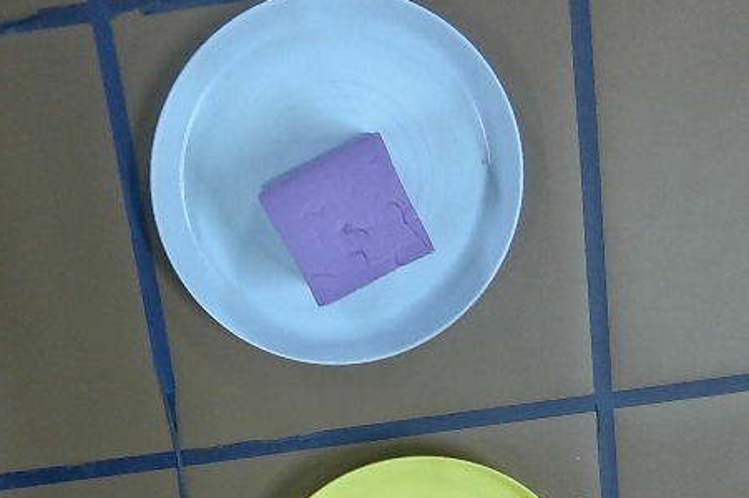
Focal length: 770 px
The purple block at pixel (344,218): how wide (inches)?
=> 2.3 inches
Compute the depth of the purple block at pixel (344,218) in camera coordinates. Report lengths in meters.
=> 0.338 meters
